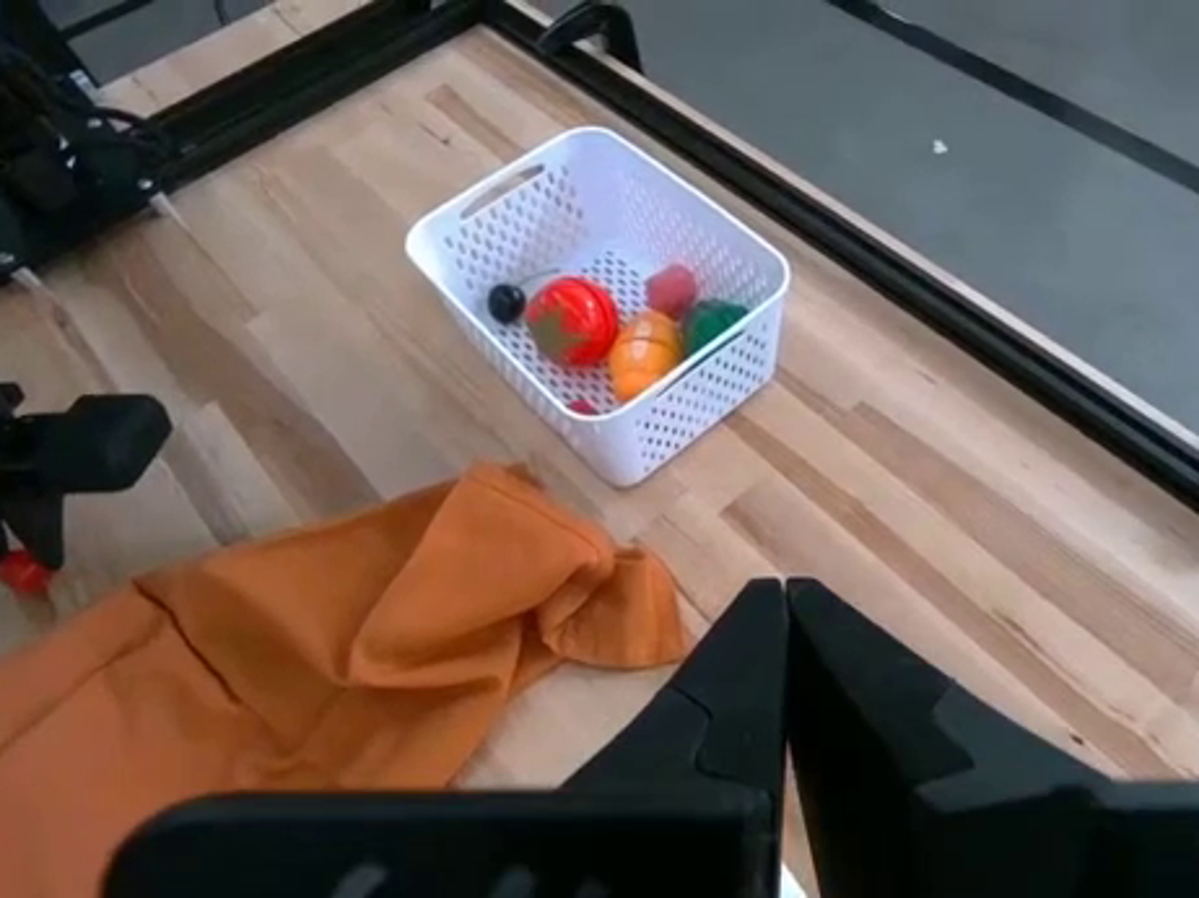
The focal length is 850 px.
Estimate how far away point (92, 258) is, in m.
0.62
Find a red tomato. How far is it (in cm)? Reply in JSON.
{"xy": [572, 315], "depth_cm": 49.3}
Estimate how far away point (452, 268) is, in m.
0.52
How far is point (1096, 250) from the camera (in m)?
1.70
